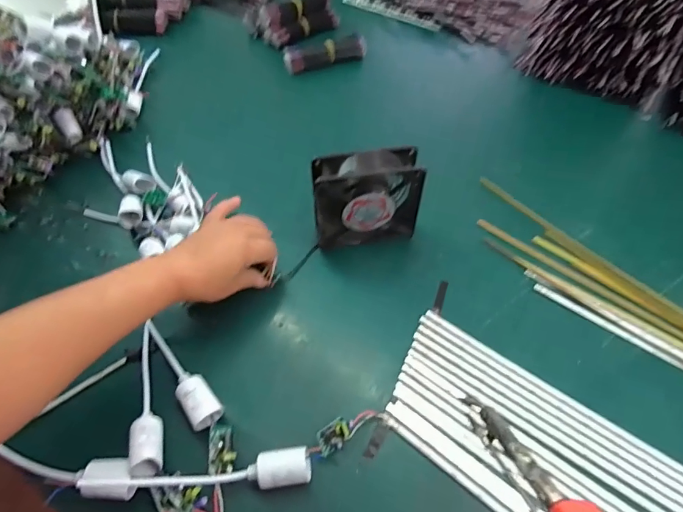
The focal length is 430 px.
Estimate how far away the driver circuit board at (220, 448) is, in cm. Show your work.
Opposite edges: (222, 423), (222, 473)
Actual size ≈ 4.5 cm
Size in pixels = 473 - 423 = 50 px
Depth = focal length × actual size / size in pixels = 430 × 4.5 / 50 = 38.7 cm
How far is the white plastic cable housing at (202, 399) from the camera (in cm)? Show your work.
Opposite edges: (185, 375), (211, 426)
Actual size ≈ 5.5 cm
Size in pixels = √((211 - 185)² + (426 - 375)²) = 57 px
Depth = focal length × actual size / size in pixels = 430 × 5.5 / 57 = 41.5 cm
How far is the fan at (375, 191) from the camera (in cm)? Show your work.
Opposite edges: (312, 193), (422, 193)
Actual size ≈ 12.9 cm
Size in pixels = 422 - 312 = 110 px
Depth = focal length × actual size / size in pixels = 430 × 12.9 / 110 = 50.4 cm
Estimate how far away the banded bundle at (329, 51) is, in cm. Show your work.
Opposite edges: (284, 63), (365, 45)
Actual size ≈ 15.5 cm
Size in pixels = √((365 - 284)² + (63 - 45)²) = 83 px
Depth = focal length × actual size / size in pixels = 430 × 15.5 / 83 = 80.3 cm
